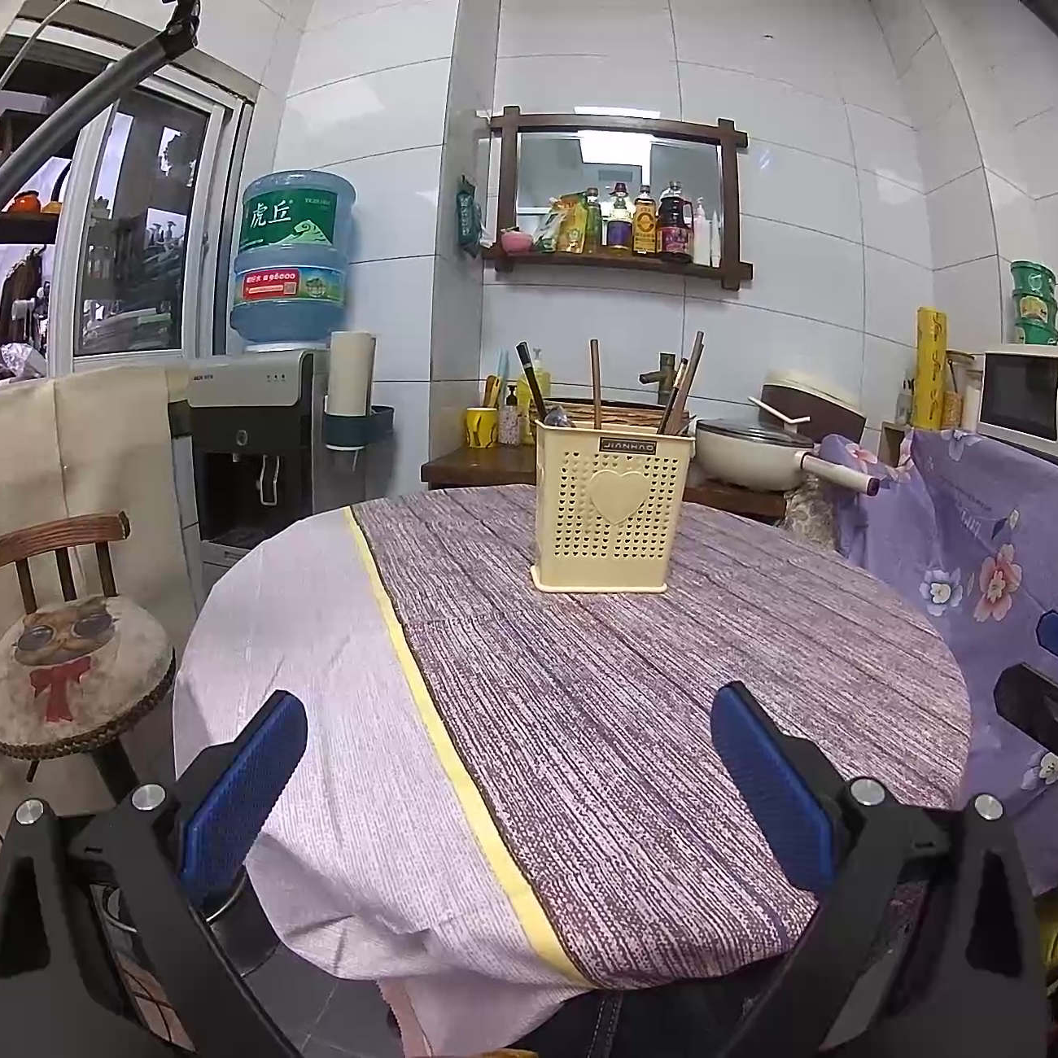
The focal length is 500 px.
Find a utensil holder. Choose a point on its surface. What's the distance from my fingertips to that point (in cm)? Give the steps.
Where the fingertips would meet: at (506, 677), depth ~ 13.1 cm
Utensil holder: at (612, 518), depth ~ 45.0 cm
Ahead = object depth - fingertip depth = 45.0 - 13.1 = 31.9 cm
Right of the fingertips ~ 9.6 cm
Down from the fingertips ~ -6.2 cm
Distance = sqrt(ahead**2 + right**2 + down**2) = sqrt(31.9**2 + 9.6**2 + (-6.2)**2) = 33.9 cm
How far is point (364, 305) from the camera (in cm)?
104.5
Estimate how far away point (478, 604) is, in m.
0.440
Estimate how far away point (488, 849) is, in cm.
19.7
